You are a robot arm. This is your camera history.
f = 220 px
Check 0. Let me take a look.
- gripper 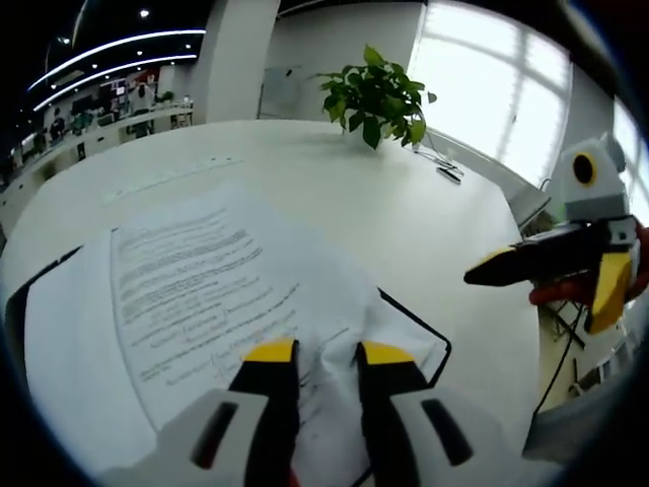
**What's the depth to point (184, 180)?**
28.1 cm

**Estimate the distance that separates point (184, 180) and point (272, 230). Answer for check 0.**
21.2 cm

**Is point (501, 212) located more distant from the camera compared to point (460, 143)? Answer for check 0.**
no

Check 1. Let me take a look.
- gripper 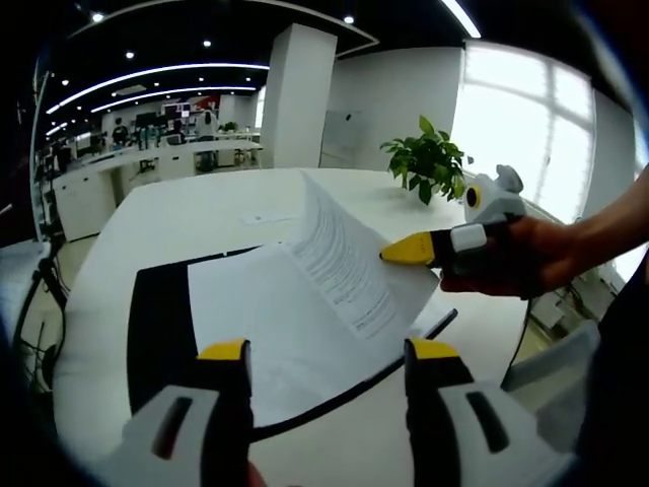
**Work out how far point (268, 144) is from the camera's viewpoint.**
267.8 cm

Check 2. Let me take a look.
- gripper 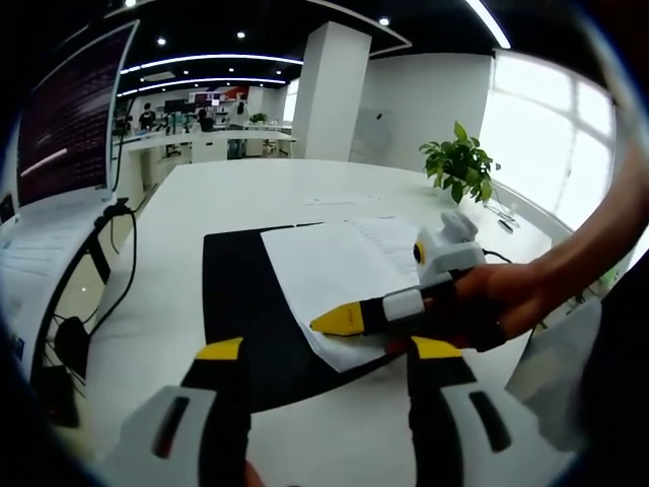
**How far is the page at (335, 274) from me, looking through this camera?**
32.7 cm

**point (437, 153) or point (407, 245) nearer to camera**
point (407, 245)

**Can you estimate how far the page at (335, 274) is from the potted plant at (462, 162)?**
86.1 cm

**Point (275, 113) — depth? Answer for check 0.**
278.8 cm

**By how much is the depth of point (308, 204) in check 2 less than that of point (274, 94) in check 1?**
175.8 cm

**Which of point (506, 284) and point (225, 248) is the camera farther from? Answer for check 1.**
point (225, 248)

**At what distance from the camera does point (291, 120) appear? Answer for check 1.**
246.8 cm

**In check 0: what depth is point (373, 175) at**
45.1 cm

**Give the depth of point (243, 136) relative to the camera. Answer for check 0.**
56.2 cm

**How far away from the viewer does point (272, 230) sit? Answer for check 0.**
20.7 cm

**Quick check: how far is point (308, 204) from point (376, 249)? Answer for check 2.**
23.9 cm

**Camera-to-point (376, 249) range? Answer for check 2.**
40.0 cm

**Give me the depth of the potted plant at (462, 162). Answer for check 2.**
77.9 cm

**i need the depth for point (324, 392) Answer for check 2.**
17.4 cm

